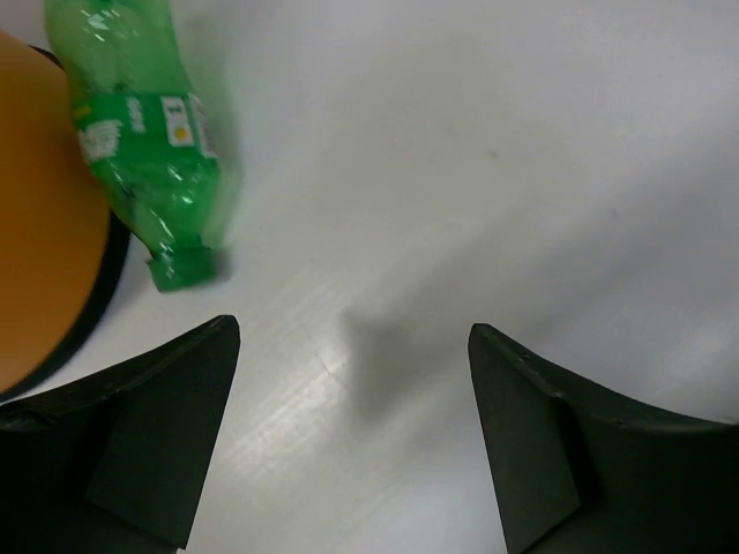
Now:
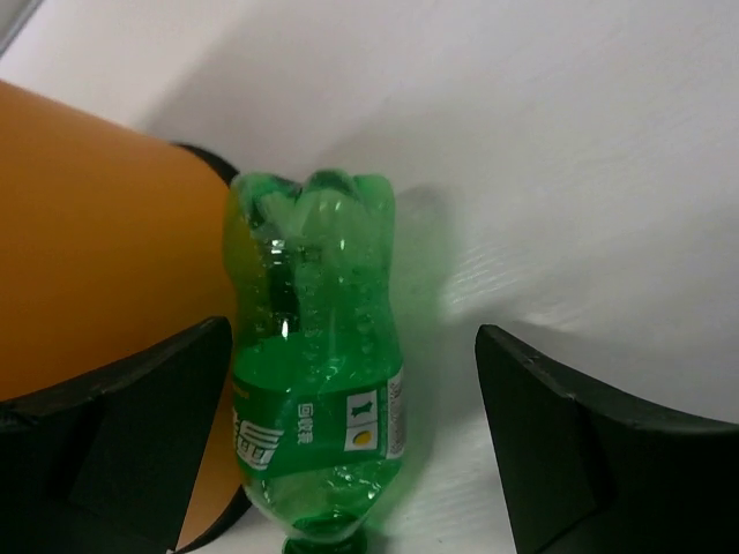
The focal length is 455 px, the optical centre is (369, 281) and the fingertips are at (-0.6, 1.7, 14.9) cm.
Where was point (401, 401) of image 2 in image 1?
[206, 120]
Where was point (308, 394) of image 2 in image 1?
[133, 91]
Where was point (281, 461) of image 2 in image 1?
[125, 148]
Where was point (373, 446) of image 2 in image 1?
[191, 142]
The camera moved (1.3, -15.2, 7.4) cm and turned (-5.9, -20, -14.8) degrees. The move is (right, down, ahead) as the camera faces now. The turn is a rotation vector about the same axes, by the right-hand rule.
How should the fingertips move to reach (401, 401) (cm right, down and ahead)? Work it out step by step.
Same point in image 1: (206, 120)
Lens distortion: small
Corrected for the turn = (206, 120) rotated by (5.9, 20, 14.8) degrees = (418, 57)
Shift in y = 57 - 401 = -344 px
Pixels from centre = 57 - 281 = -224 px
Depth = (focal length × move down - pixels from centre × move ahead) / shift = (455 × (-15.2) - (-224) × 7.4) / (-344) = (-6916 - (-1657.6)) / (-344) = -5258.4 / (-344) = 15.3 cm
Right of the camera = (x - centre x) × depth / focal length = (401 - 369) × 15.3 / 455 = 1.1 cm
Down from the camera = (y - centre y) × depth / focal length = (401 - 281) × 15.3 / 455 = 4.0 cm
Offset = (right, down, depth) - fingertips = (1.1, 4.0, 15.3) - (-0.6, 1.7, 14.9) = (1.7, 2.3, 0.4) cm
Between the fingers? maybe
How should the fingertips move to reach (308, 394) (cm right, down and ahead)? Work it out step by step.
Same point in image 1: (133, 91)
Lens distortion: small
Corrected for the turn = (133, 91) rotated by (5.9, 20, 14.8) degrees = (359, 21)
Shift in y = 21 - 394 = -373 px
Pixels from centre = 21 - 281 = -260 px
Depth = (focal length × move down - pixels from centre × move ahead) / shift = (455 × (-15.2) - (-260) × 7.4) / (-373) = (-6916 - (-1924)) / (-373) = -4992 / (-373) = 13.4 cm
Right of the camera = (x - centre x) × depth / focal length = (308 - 369) × 13.4 / 455 = -1.8 cm
Down from the camera = (y - centre y) × depth / focal length = (394 - 281) × 13.4 / 455 = 3.3 cm
Offset = (right, down, depth) - fingertips = (-1.8, 3.3, 13.4) - (-0.6, 1.7, 14.9) = (-1.2, 1.6, -1.5) cm
Between the fingers? yes
